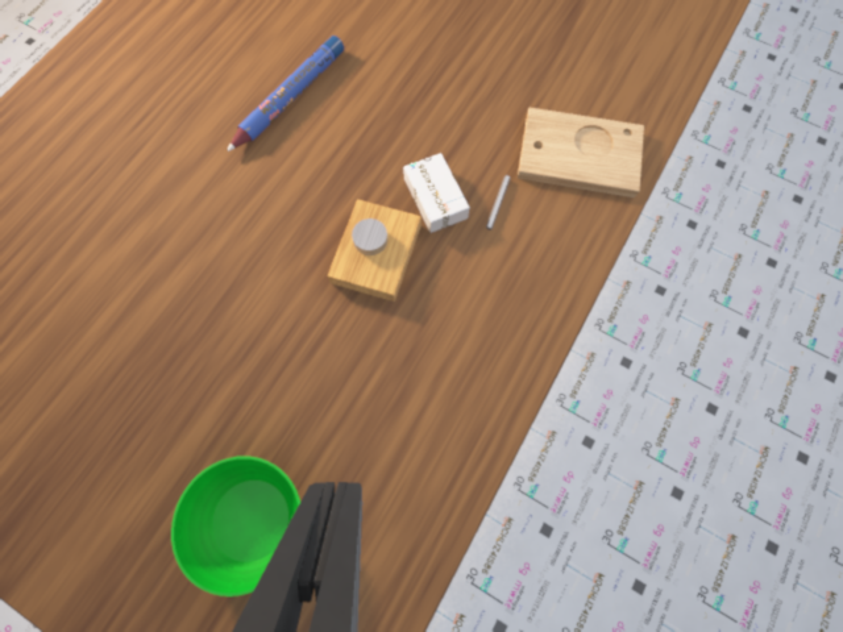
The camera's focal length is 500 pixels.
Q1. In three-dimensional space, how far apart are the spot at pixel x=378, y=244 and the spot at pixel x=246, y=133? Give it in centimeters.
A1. ~16.2 centimetres

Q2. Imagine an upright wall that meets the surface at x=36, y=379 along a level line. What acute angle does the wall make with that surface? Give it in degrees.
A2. ~90 deg

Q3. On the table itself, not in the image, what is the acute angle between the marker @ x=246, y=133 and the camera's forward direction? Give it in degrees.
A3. ~37 deg

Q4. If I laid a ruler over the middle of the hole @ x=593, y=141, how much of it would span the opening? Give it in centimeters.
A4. ~3.4 centimetres

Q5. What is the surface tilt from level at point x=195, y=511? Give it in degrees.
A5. ~60 deg

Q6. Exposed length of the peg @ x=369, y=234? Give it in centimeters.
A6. ~1.0 centimetres

